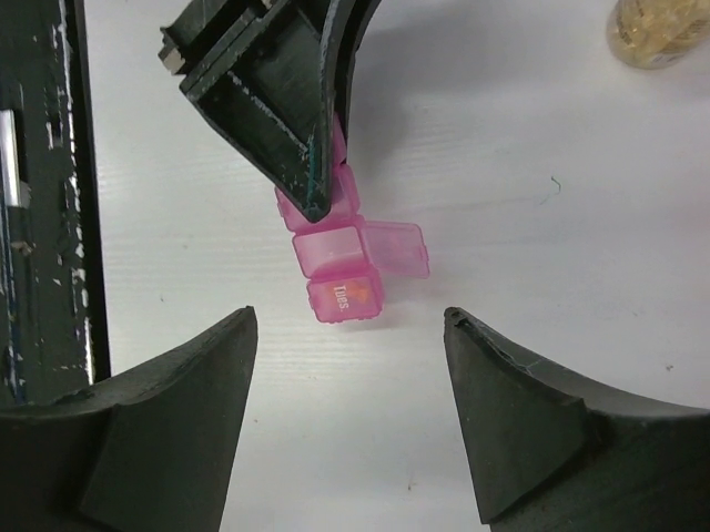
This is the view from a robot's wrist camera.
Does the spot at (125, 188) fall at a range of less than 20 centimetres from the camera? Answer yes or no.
No.
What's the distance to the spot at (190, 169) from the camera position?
29.3 centimetres.
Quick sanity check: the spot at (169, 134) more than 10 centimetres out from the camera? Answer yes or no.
Yes.
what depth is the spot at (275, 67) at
18.6 centimetres.
